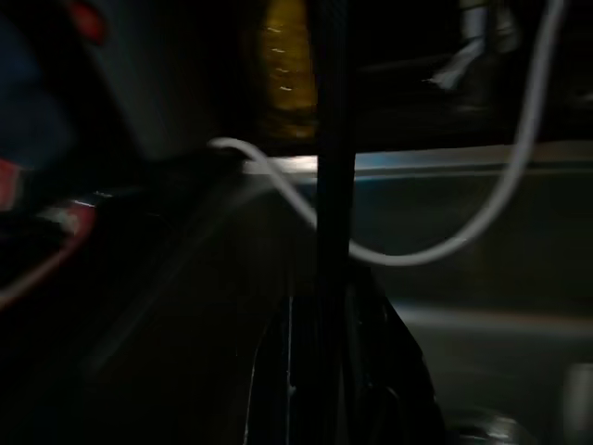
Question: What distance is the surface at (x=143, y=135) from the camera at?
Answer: ~0.423 m.

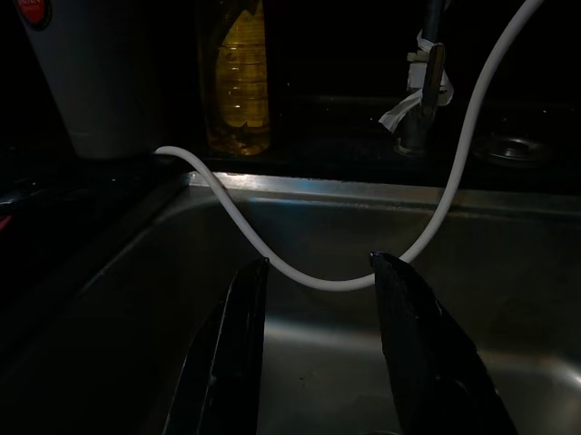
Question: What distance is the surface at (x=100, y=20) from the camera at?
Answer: ~0.338 m.

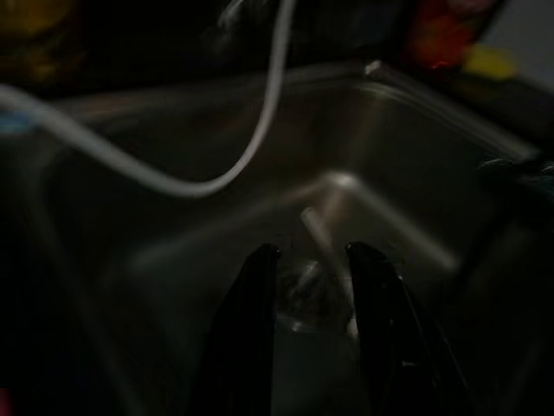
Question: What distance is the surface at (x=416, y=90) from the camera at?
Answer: ~0.523 m.

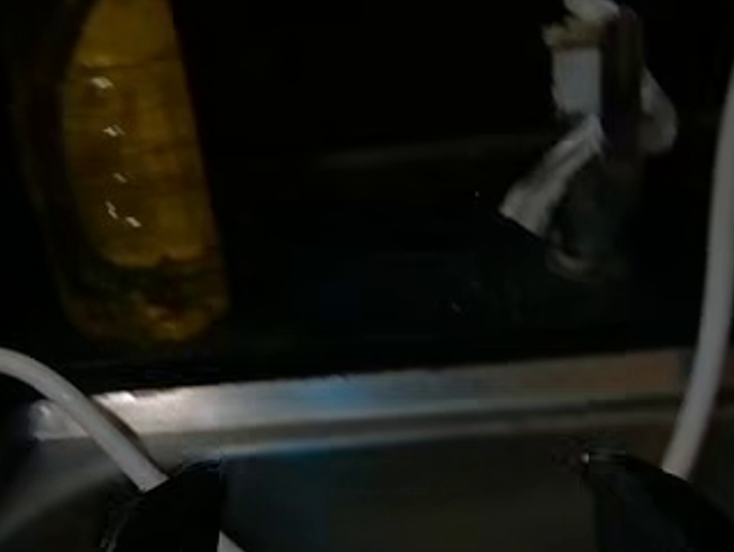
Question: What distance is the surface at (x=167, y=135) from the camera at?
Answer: ~0.389 m.

